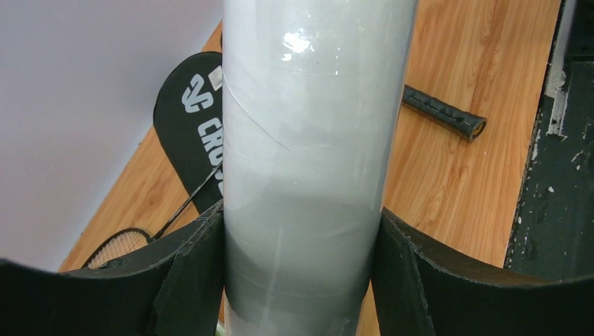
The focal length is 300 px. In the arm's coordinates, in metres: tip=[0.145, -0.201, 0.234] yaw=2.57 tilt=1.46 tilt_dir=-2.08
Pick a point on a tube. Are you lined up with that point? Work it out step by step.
Tube: at (316, 54)
Spot straight below the gripper: (395, 287)
Gap right in the picture ≈ 0.042 m (measured parallel to the ground, though from here the point appears left of the landing spot)
Gap up in the picture ≈ 0.005 m
Picture right, in the arm's axes = (cos(yaw), sin(yaw)) = (cos(2.57), sin(2.57)) = (-0.841, 0.541)
Picture up, in the arm's axes = (-sin(yaw), cos(yaw)) = (-0.541, -0.841)
Move = gap right × picture right + gap up × picture up = 0.042 × (-0.841, 0.541) + 0.005 × (-0.541, -0.841) = (-0.038, 0.019) m
Target = tip + move = (0.145, -0.201) + (-0.038, 0.019) = (0.107, -0.182) m
Distance to move = √((-0.038)² + 0.019²) = 0.042 m
Lined up (within 0.02 m)? 0.042 ≥ 0.02, so no
